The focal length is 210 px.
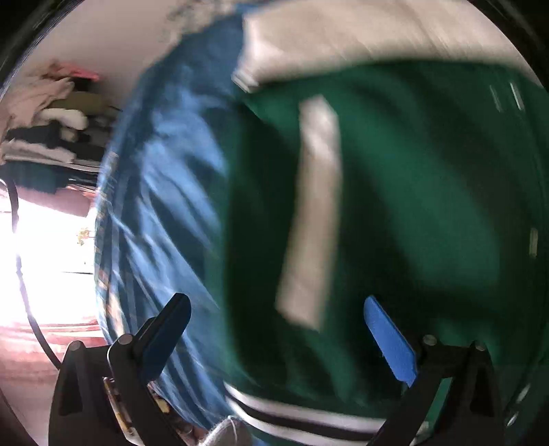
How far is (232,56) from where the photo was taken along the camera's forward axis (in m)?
0.221

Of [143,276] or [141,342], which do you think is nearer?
[141,342]

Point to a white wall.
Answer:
(124, 31)

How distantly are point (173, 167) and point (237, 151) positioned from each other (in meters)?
0.112

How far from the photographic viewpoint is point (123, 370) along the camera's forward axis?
0.145 feet

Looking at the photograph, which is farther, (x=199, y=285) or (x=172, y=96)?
(x=172, y=96)

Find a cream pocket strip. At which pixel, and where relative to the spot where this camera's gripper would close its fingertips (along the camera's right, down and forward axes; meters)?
(316, 213), offset (0.028, -0.047, 0.010)

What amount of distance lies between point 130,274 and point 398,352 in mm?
356

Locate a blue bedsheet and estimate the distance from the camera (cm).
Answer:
(161, 191), 24.8 cm

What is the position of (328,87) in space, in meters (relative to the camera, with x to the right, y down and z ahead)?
(0.045, -0.121, 0.143)

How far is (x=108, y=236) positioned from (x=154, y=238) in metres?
0.223

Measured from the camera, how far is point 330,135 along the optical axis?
0.140 meters

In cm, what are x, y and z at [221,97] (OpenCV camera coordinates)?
(-6.6, -16.3, 21.3)

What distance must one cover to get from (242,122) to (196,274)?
156mm

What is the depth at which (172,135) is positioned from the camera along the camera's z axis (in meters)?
0.256

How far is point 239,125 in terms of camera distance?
7.38 inches

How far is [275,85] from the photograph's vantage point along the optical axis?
17.2 centimetres

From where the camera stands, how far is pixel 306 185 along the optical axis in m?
0.146

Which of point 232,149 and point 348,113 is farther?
point 232,149

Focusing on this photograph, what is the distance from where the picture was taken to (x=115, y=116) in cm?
116.7

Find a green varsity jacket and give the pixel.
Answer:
(428, 191)
